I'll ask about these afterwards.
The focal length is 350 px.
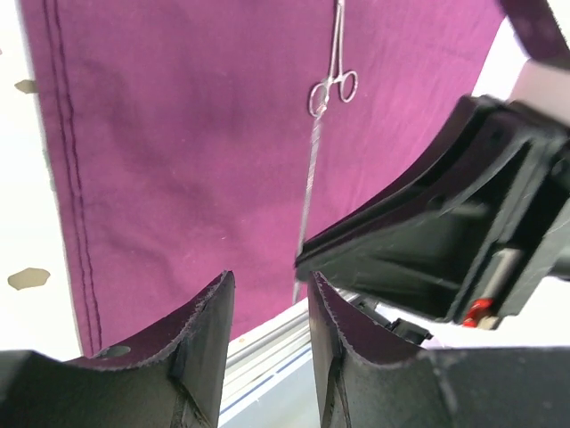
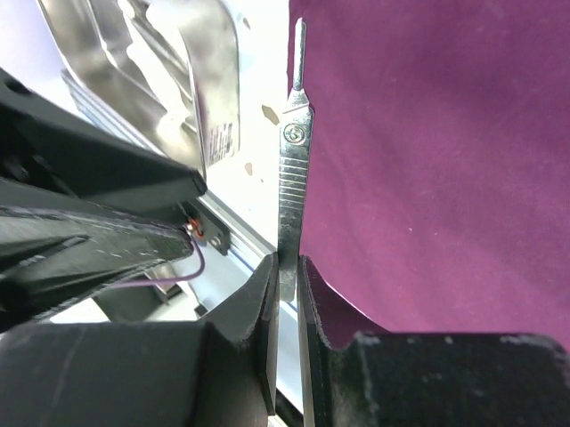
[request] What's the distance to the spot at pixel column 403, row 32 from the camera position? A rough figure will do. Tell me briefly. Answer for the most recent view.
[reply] Looks like 6 in.
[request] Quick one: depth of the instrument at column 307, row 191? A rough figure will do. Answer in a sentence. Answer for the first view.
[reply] The camera is 14 in from the instrument at column 307, row 191.
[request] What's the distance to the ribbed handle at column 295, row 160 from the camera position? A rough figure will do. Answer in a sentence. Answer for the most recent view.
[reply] The camera is 4 in from the ribbed handle at column 295, row 160.
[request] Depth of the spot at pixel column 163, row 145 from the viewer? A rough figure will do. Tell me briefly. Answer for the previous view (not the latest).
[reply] Depth: 8 in.
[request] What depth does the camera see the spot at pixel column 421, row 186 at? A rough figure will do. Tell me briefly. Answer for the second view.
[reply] 8 in, roughly.
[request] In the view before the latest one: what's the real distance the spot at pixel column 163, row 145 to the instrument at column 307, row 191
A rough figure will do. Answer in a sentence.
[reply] I'd say 7 in.
